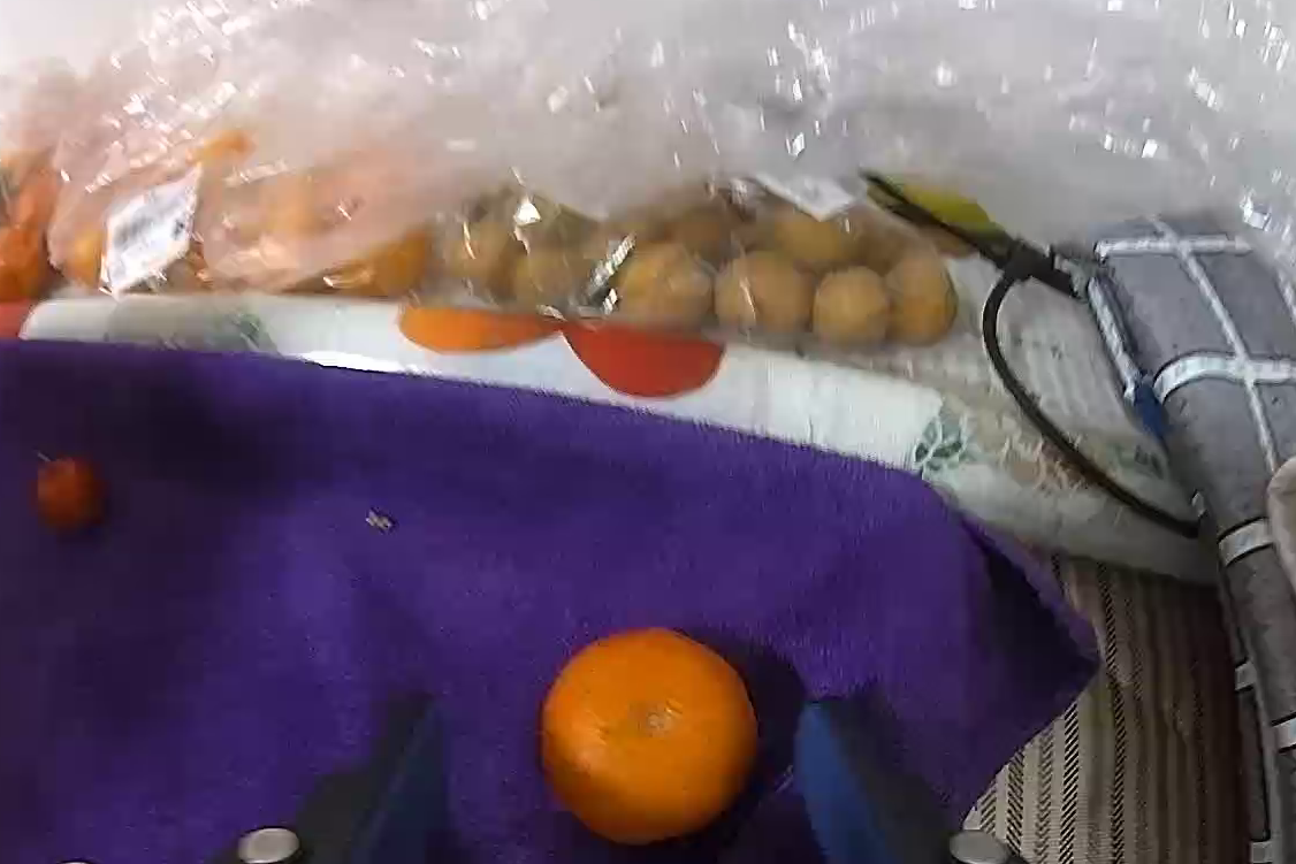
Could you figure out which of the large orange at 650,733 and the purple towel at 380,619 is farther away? purple towel
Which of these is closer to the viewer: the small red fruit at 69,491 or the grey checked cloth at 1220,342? grey checked cloth
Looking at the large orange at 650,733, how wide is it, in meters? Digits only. 0.038
